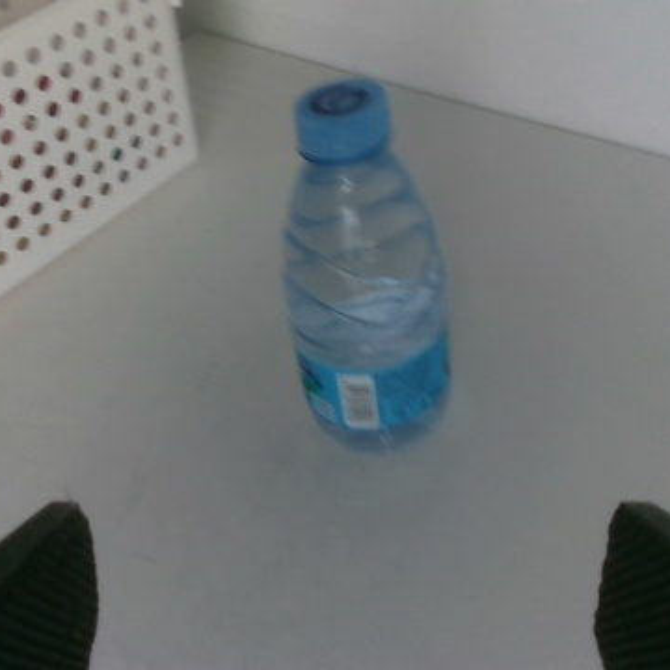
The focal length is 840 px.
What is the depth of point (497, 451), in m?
0.37
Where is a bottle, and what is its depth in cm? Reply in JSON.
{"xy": [365, 268], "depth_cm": 30.5}
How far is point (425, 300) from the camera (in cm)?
32.1
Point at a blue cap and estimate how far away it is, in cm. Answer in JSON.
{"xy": [345, 123], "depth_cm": 27.3}
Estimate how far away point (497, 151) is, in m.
0.55
